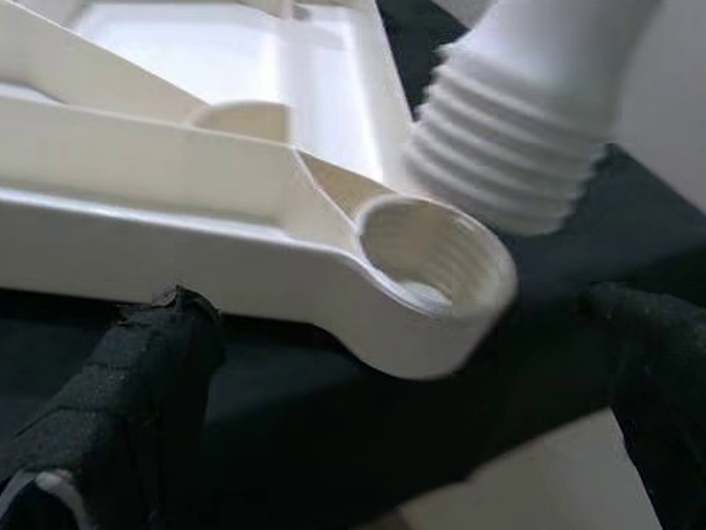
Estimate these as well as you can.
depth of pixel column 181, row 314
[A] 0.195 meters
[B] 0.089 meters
[B] 0.089 meters
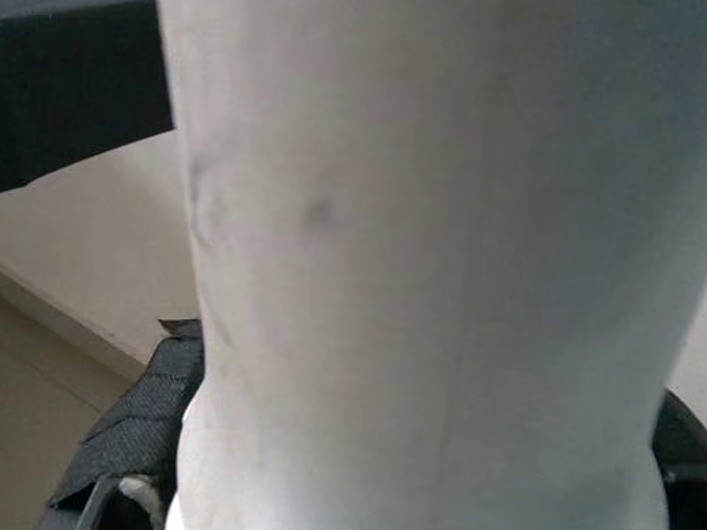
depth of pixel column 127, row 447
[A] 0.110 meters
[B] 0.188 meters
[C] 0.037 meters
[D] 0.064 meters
[D] 0.064 meters
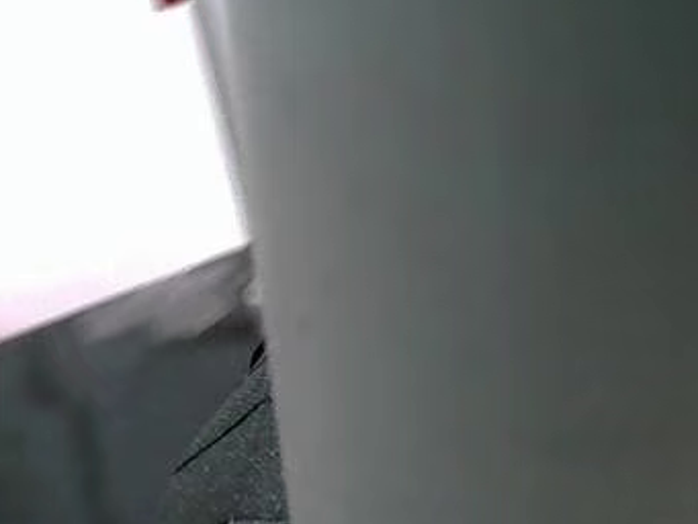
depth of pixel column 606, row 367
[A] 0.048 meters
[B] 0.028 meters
[A] 0.048 meters
